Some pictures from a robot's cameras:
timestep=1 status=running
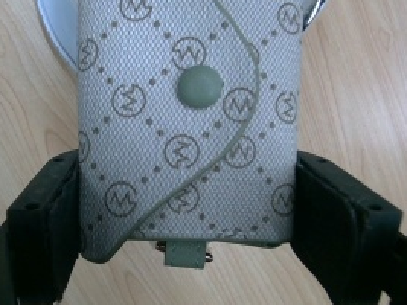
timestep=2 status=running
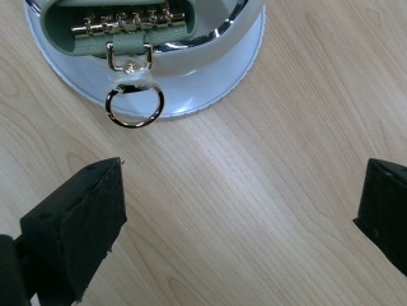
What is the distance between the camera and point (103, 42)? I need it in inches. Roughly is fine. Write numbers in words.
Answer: five inches
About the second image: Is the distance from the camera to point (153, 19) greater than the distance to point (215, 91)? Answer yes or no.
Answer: no
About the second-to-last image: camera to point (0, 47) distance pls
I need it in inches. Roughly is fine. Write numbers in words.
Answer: seven inches
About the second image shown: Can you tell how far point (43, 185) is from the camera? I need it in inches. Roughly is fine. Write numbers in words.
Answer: eight inches
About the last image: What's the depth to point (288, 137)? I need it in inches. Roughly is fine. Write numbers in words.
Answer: nine inches
